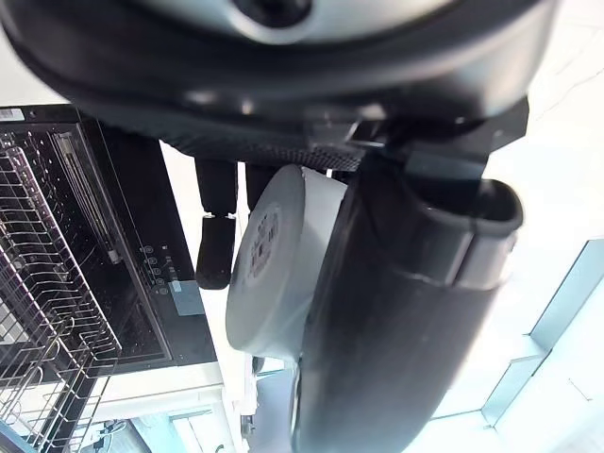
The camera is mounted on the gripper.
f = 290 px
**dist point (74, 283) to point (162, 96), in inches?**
Measured point to point, point (74, 283) and point (162, 96) are 27.7 in apart.

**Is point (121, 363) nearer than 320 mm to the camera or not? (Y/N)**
N.

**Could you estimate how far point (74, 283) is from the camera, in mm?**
Looking through the camera, point (74, 283) is about 574 mm away.

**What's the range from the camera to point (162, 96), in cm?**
From where the picture was taken, point (162, 96) is about 4.8 cm away.

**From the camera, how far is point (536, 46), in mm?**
In this image, the depth of point (536, 46) is roughly 45 mm.

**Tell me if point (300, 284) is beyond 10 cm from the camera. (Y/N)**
N.

